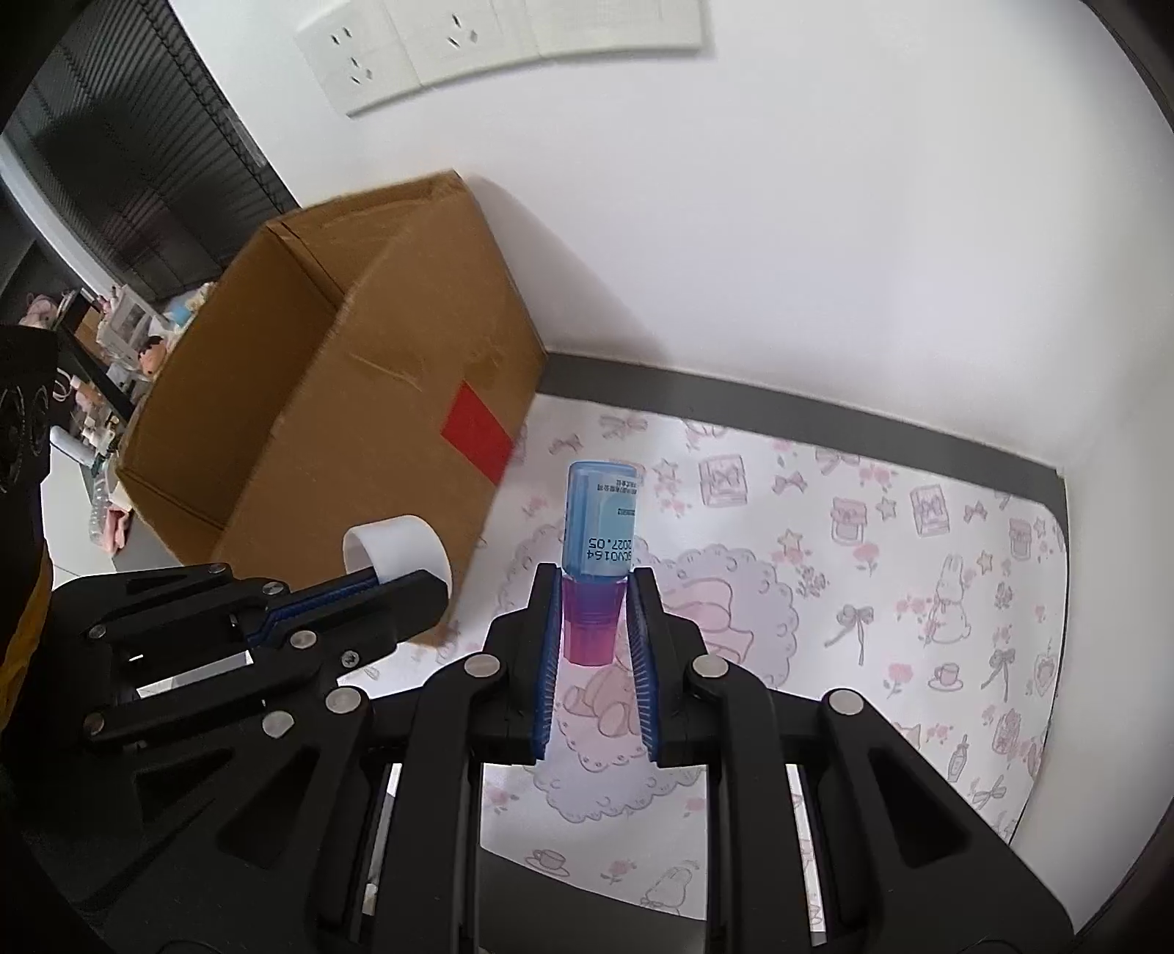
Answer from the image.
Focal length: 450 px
Does the small bottle located at (601, 492) measure less than 0.03 metres from side to side?
=> Yes
Looking at this photo, is the cardboard box located at (356, 372) or the small bottle located at (601, 492) farther from where the picture was taken? Tell me briefly.
=> The cardboard box is more distant.
Depth estimate for the small white cap located at (397, 548), please. Give it in metres. Tell me briefly.
=> Its depth is about 0.128 metres.
I'd like to know the distance between the small bottle located at (601, 492) and the cardboard box located at (356, 372). Give it in metres. Tell me briefly.
=> About 0.166 metres apart.
